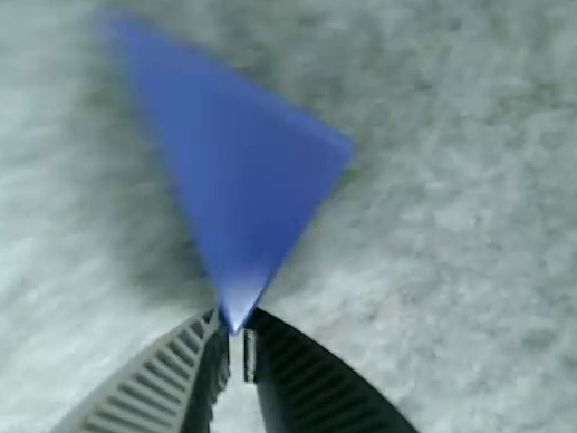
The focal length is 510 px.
is the camera less than 3.1 in away from the point at <451, 309>
(yes/no)
=> No.
What's the distance from my viewpoint to the point at <574, 261>? Tell me briefly.
=> Approximately 5.6 in.
3.1 in: is the point at <555, 213> farther than that from the camera? (yes/no)
=> Yes.
Depth estimate for the point at <357, 16>, please. Tell me briefly.
=> I'd say 4.1 in.
how far apart the point at <325, 80> and the point at <309, 307>
Tell me briefly.
=> Estimated: 2.4 in.
